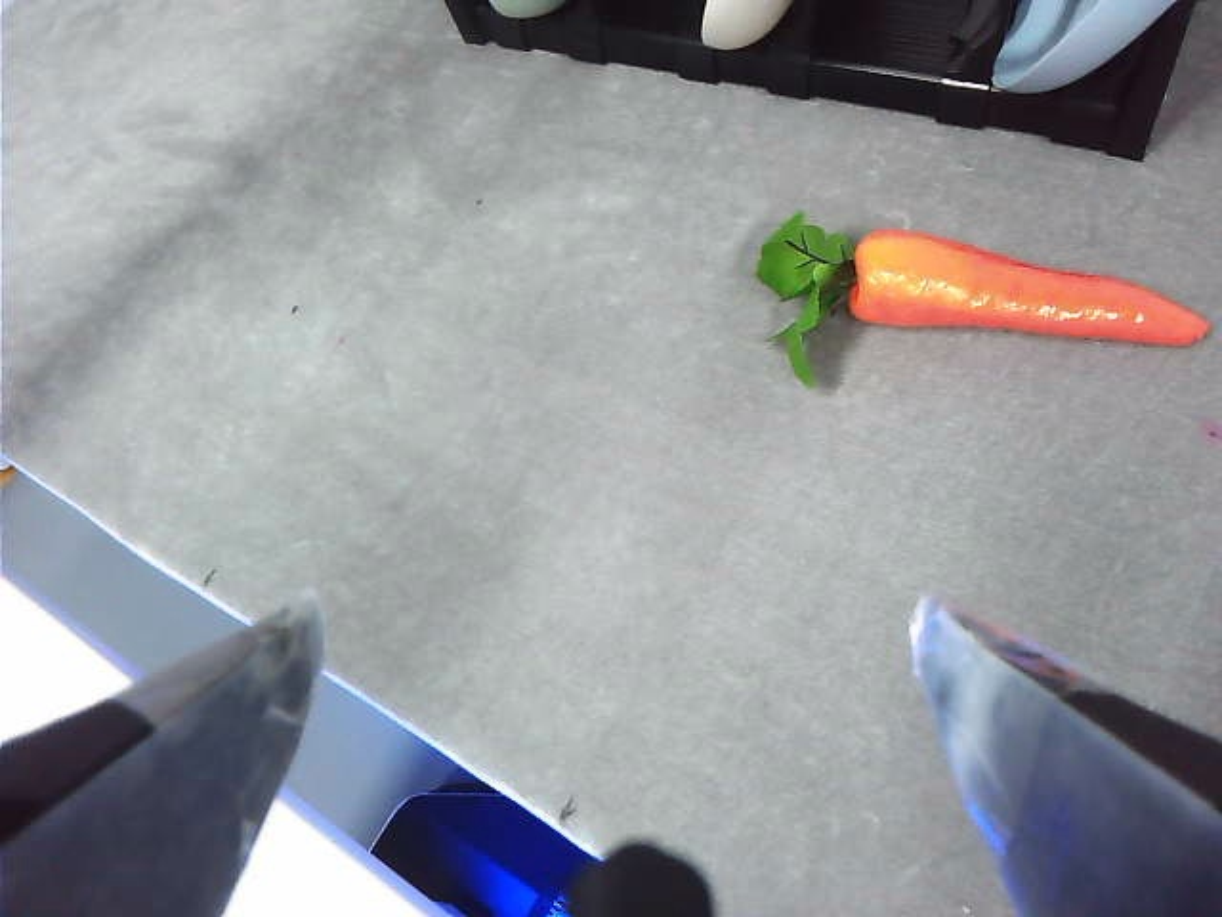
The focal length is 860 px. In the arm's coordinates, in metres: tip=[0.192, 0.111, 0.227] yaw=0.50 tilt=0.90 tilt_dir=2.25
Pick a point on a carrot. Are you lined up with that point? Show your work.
Carrot: pixel (905, 277)
Where the gripper would land, going straight down: (748, 806)
Offset right in the image: about 0.082 m
Offset up in the image: about 0.198 m
Image right, in the arm's axes = (cos(yaw), sin(yaw)) = (cos(0.50), sin(0.50)) = (0.878, 0.479)
Image up, in the arm's axes = (-sin(yaw), cos(yaw)) = (-0.479, 0.878)
Move = offset right * image right + offset up * image up = 0.082 * (0.878, 0.479) + 0.198 * (-0.479, 0.878) = (-0.023, 0.213) m
Target = tip + move = (0.192, 0.111) + (-0.023, 0.213) = (0.169, 0.324) m
Length of the move = sqrt((-0.023)^2 + 0.213^2) = 0.214 m
Lined up (within 0.02 m)? 0.214 >= 0.02, so no
